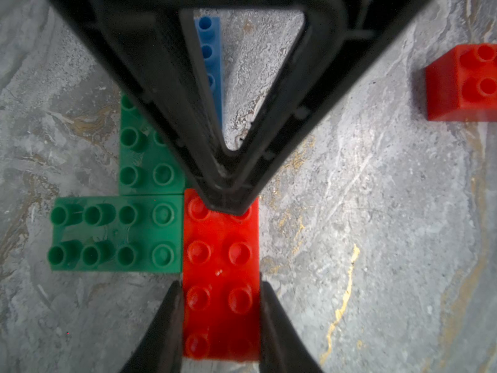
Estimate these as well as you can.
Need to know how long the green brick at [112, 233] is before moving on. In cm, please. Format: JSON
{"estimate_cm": 6.3}
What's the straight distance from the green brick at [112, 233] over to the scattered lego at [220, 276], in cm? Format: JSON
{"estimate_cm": 5.2}
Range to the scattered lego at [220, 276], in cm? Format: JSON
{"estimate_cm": 8.9}
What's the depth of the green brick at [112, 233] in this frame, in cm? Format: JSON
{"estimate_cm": 9.5}
